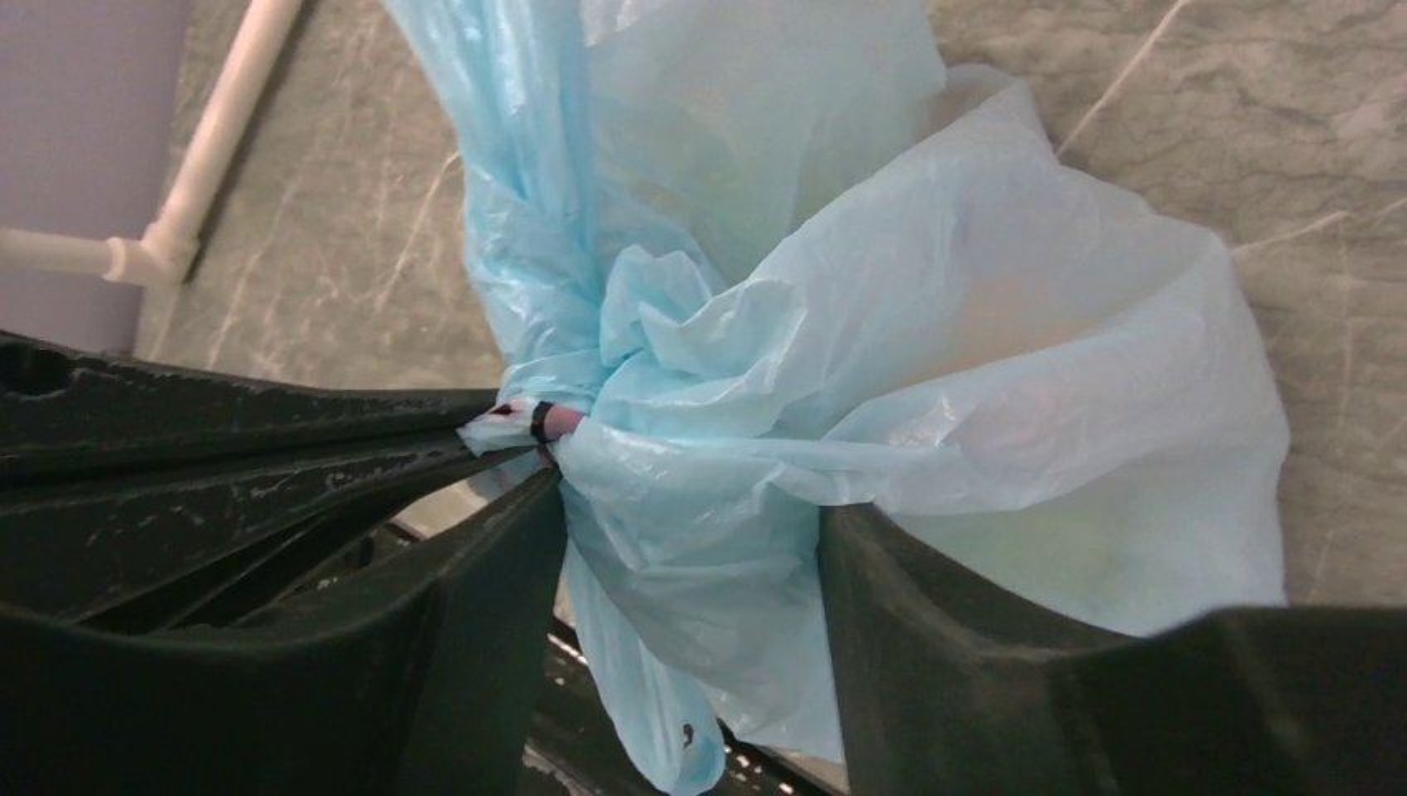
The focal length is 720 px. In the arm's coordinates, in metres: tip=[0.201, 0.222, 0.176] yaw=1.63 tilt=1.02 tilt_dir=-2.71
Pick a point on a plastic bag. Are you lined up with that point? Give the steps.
Plastic bag: at (847, 307)
Where the gripper would land if lowered vertically: (688, 485)
Error right in the picture: about 0.034 m
Error up in the picture: about 0.034 m
Picture right, in the arm's axes = (cos(yaw), sin(yaw)) = (cos(1.63), sin(1.63)) = (-0.059, 0.998)
Picture up, in the arm's axes = (-sin(yaw), cos(yaw)) = (-0.998, -0.059)
Move = error right * picture right + error up * picture up = 0.034 * (-0.059, 0.998) + 0.034 * (-0.998, -0.059) = (-0.036, 0.032) m
Goal = tip + move = (0.201, 0.222) + (-0.036, 0.032) = (0.165, 0.254) m
Distance to move = sqrt((-0.036)^2 + 0.032^2) = 0.048 m
Lined up (within 0.02 m)? 0.048 >= 0.02, so no
